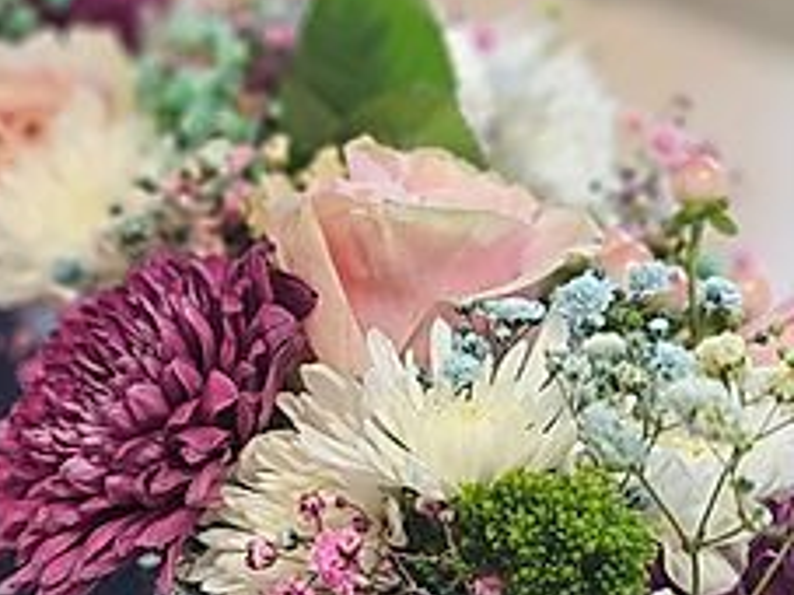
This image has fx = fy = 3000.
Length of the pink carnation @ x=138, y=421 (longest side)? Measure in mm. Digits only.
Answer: 97
